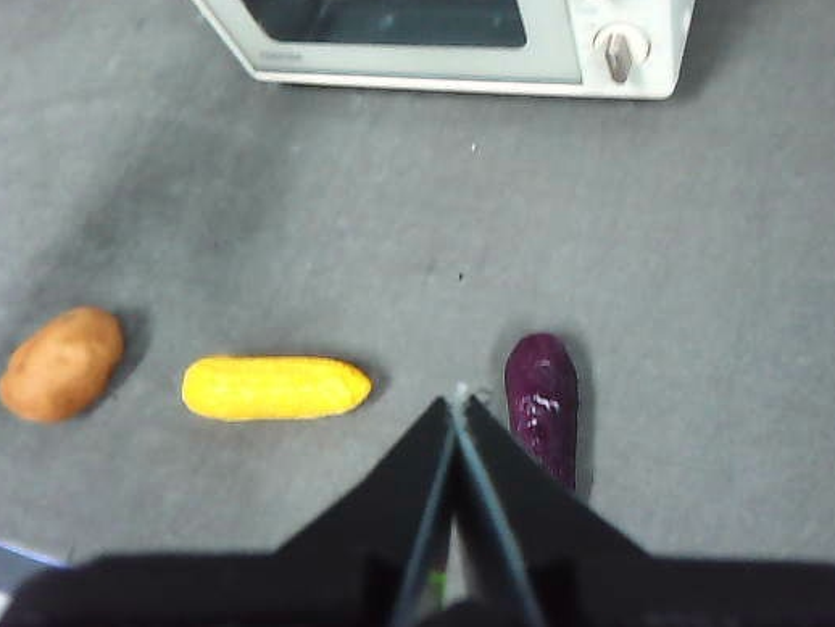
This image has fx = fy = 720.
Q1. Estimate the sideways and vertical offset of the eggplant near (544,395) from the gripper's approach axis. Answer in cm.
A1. Right 5.0 centimetres, down 14.7 centimetres

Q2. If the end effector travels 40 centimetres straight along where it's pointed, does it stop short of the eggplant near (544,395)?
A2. No

